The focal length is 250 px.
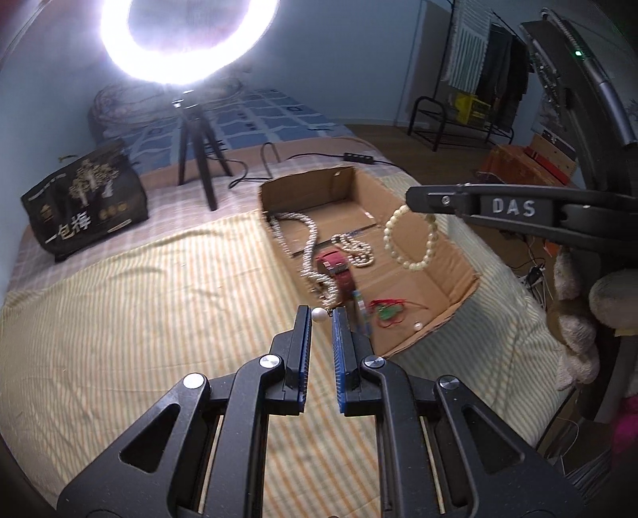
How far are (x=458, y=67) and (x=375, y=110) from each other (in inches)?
32.89

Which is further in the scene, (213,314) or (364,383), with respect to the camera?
(213,314)

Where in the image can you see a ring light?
(188,40)

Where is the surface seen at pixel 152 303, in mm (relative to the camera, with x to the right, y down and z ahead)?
(-199, 62, 240)

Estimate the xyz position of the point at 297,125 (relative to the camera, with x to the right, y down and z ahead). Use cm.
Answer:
(-7.4, -42.4, 74.8)

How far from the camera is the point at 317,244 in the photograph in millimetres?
324

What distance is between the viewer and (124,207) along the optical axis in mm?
300

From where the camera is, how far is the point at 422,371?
217mm

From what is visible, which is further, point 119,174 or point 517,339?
point 119,174

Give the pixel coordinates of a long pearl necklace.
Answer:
[309, 243]

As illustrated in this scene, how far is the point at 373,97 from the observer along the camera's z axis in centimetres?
170.1

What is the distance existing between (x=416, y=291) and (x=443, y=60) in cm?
188.2

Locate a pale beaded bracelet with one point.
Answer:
(411, 239)

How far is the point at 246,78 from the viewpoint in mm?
881

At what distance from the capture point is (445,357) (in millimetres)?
228

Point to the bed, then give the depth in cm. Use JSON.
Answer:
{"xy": [120, 319], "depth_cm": 21.7}

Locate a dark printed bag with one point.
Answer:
[86, 203]

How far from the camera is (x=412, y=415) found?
4.8 centimetres

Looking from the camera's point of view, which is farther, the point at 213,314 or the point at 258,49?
the point at 258,49

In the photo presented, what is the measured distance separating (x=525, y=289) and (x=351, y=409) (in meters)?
0.446

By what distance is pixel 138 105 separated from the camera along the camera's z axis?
689mm

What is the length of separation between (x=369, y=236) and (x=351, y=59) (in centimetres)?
174.8

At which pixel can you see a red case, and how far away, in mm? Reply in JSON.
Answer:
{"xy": [339, 269], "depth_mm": 228}
